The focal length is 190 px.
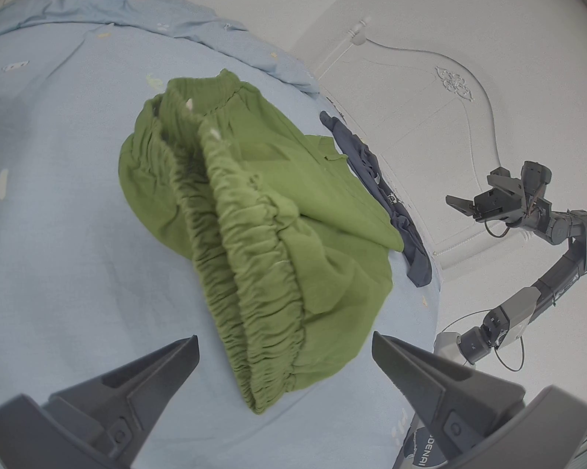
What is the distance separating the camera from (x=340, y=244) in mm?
225

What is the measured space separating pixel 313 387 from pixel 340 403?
1.52 inches

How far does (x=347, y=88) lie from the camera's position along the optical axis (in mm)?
922

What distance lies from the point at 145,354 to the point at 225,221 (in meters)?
0.088

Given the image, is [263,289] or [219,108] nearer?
[263,289]

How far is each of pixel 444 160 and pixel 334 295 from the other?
92.6 centimetres

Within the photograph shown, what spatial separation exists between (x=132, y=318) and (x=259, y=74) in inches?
25.18

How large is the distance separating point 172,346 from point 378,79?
1.238 meters

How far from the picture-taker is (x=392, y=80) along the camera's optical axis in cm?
75.1

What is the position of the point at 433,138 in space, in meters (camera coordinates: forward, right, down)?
(0.685, 0.617, -0.426)

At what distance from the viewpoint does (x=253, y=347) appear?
0.071 meters

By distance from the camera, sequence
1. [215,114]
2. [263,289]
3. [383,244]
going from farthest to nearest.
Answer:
[383,244] > [215,114] > [263,289]

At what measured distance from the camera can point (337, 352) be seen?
105mm

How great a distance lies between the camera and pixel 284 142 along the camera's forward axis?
23.4 centimetres

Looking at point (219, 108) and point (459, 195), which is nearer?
point (219, 108)

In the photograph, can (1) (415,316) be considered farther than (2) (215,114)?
Yes

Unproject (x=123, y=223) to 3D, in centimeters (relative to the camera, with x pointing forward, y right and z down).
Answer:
(9.7, -10.9, -0.8)

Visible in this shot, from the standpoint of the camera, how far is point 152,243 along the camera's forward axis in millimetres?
105

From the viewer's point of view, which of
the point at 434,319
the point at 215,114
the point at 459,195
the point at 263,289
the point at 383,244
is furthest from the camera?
the point at 459,195

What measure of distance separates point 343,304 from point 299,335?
0.029 metres

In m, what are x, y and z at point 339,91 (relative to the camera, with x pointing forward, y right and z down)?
(0.959, 0.275, -0.842)

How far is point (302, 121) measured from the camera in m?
0.438

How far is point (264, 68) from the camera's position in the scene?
0.505 m
